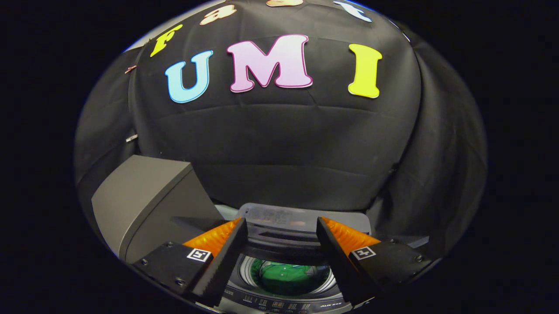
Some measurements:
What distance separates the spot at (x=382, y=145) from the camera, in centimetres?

about 65.3 centimetres

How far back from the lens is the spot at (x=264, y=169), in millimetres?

about 802 millimetres

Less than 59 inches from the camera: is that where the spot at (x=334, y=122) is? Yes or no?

yes

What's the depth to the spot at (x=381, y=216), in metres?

about 0.845 metres

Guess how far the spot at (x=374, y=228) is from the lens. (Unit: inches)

about 35.2 inches

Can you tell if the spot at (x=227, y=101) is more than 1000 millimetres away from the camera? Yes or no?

no

